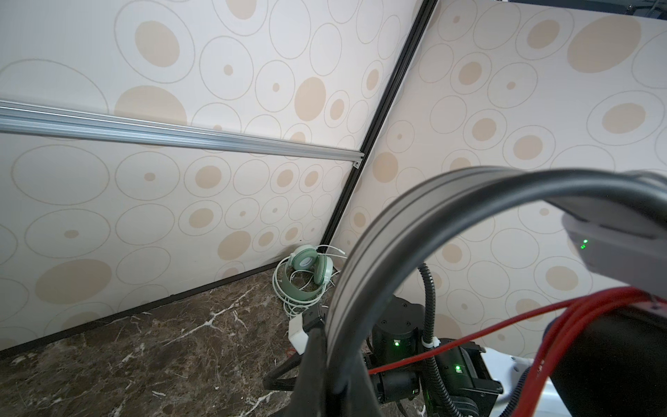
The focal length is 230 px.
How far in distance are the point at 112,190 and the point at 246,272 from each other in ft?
1.46

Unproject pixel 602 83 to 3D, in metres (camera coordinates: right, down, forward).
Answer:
(0.594, -0.254, 0.509)

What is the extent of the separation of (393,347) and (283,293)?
19.96 inches

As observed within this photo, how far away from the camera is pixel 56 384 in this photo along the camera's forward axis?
0.41 metres

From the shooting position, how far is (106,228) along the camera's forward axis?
45.9 centimetres

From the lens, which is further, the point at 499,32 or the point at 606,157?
the point at 499,32

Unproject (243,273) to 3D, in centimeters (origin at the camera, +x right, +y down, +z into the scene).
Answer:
(-29.3, 20.3, 78.3)

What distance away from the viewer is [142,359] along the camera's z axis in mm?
487

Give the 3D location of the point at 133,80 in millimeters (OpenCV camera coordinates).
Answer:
(-313, -189, 370)

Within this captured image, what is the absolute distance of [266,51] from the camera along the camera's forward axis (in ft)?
1.57

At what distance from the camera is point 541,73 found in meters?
0.57

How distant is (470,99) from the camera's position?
26.53 inches

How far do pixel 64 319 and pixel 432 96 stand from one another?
1063mm

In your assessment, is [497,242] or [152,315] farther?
[497,242]

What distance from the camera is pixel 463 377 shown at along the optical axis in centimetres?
28.0

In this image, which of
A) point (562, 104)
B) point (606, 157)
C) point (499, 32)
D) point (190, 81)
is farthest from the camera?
point (499, 32)

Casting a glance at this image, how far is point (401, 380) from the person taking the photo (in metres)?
0.29

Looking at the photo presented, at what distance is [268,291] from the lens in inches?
29.55

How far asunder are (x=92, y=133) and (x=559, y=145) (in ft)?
3.06

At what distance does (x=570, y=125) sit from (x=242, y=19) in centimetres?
74.6

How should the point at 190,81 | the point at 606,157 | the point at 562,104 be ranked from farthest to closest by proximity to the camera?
the point at 562,104 → the point at 606,157 → the point at 190,81

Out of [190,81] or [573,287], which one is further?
[573,287]
